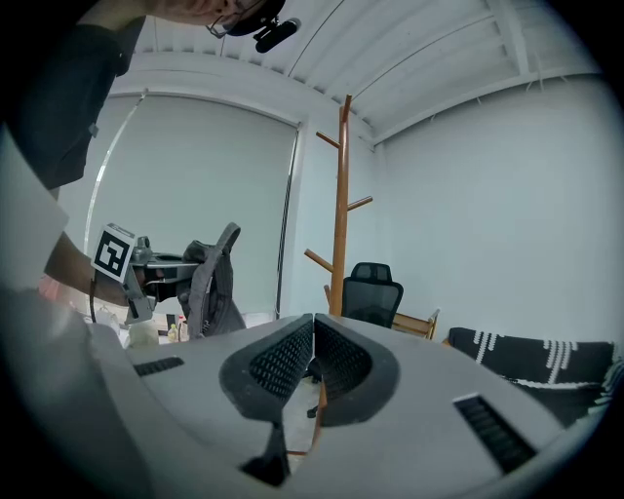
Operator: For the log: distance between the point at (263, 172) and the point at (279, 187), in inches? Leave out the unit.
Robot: 9.1
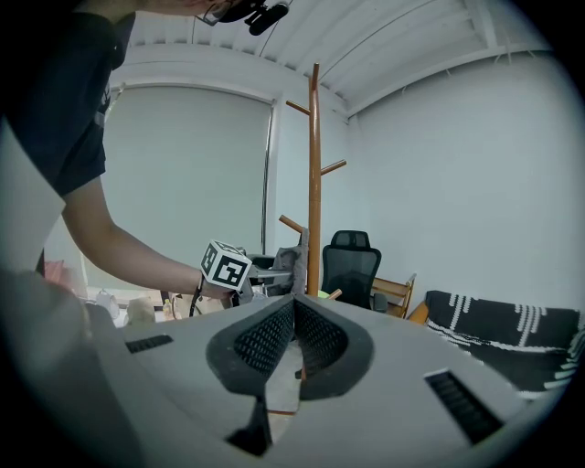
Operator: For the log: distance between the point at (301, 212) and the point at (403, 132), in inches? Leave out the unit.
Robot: 61.0
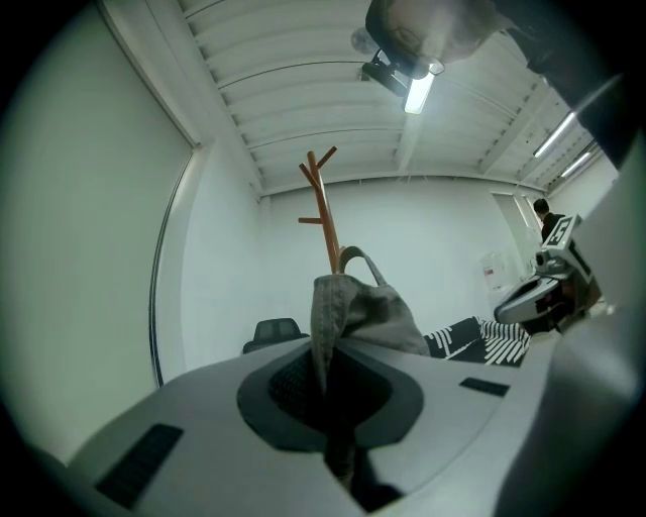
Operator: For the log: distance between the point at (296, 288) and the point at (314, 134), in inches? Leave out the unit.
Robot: 75.2
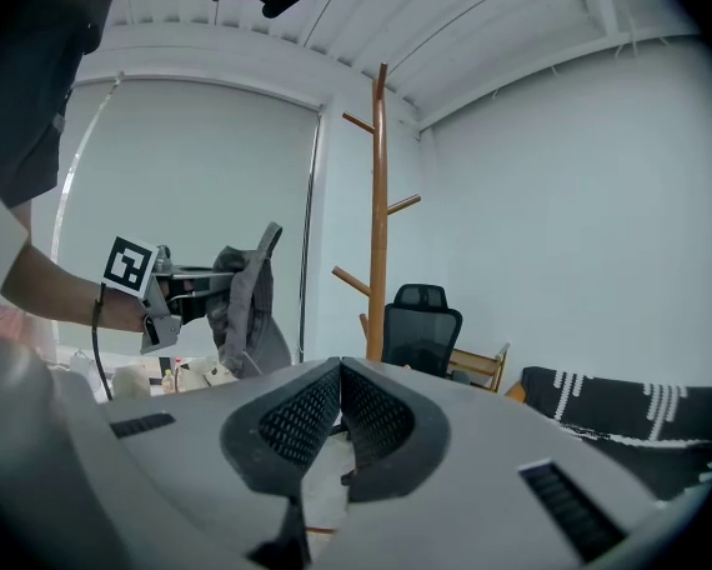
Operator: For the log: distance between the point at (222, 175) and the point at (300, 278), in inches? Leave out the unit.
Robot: 38.7
